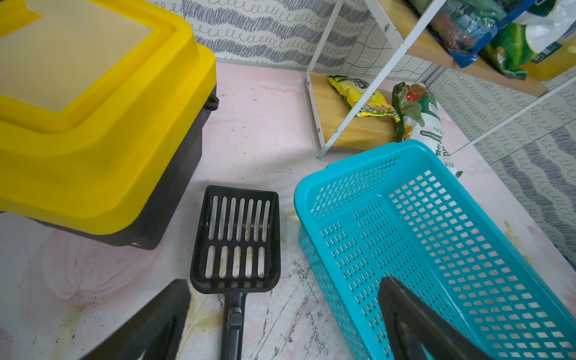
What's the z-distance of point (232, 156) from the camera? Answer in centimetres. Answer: 32.8 centimetres
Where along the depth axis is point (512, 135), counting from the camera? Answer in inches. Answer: 22.7 inches
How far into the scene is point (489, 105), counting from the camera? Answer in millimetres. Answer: 618 millimetres
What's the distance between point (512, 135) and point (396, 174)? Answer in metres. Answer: 0.533 metres
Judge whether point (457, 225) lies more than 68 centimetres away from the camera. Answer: no
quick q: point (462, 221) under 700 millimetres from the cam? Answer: yes
